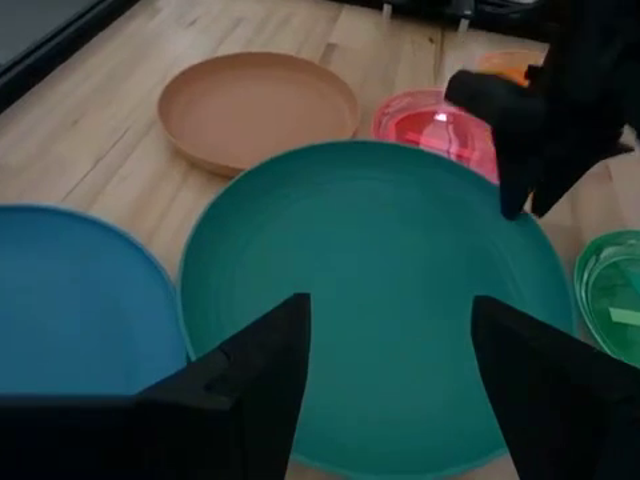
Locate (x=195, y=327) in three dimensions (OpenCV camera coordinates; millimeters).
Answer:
(-70, 50, 252)

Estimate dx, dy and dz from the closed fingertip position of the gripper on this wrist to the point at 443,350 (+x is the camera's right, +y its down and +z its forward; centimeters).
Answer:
(6.0, 5.1, 16.5)

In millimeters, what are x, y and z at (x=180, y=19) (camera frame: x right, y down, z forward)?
(-172, -275, 556)

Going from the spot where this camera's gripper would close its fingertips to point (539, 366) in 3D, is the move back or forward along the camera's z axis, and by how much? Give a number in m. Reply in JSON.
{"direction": "back", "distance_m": 0.036}

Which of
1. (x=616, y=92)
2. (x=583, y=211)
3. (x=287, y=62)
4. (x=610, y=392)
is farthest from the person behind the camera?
(x=287, y=62)

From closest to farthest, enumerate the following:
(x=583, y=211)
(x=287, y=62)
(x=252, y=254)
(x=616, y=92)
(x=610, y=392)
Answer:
1. (x=610, y=392)
2. (x=616, y=92)
3. (x=252, y=254)
4. (x=583, y=211)
5. (x=287, y=62)

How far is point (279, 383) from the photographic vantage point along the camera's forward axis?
0.253ft

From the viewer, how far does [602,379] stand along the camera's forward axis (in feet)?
0.198

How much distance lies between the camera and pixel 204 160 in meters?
0.369

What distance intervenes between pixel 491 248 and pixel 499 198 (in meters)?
0.041

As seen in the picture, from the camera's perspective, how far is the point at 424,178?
343 mm

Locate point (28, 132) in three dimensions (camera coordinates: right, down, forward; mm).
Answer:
(-253, -93, 400)

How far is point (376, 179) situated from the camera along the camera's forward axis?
0.346m

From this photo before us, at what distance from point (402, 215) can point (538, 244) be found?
10.1 cm

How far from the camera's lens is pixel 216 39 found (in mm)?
532

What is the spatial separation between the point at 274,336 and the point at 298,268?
0.222 m

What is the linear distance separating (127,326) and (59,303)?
0.049 metres

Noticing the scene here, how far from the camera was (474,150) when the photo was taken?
0.414 m

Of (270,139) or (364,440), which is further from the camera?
(270,139)

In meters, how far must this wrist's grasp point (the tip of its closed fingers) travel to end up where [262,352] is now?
0.045

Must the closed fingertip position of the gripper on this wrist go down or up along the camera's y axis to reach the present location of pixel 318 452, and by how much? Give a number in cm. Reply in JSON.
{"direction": "down", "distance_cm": 8.9}

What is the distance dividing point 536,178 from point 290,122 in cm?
24.1

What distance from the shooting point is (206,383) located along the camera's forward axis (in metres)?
0.064

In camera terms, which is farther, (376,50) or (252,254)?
(376,50)

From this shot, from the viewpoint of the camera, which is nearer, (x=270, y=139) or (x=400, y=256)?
(x=400, y=256)

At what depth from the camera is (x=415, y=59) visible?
21.06 inches

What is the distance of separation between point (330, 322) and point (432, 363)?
70mm
